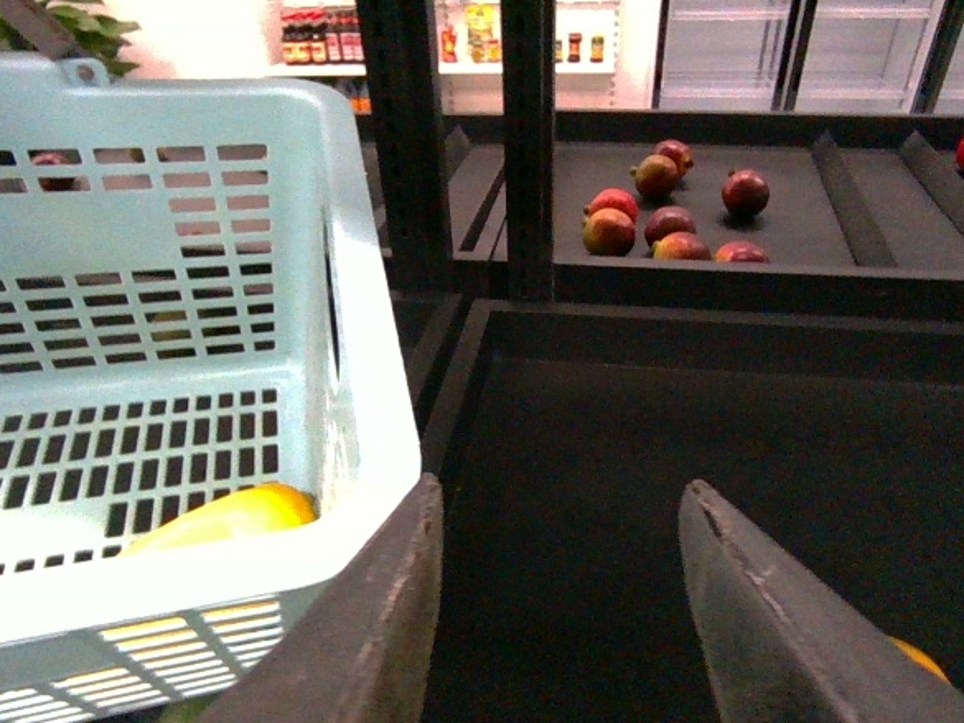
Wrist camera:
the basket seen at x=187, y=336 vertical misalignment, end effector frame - 14 cm down
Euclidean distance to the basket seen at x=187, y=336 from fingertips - 40 cm
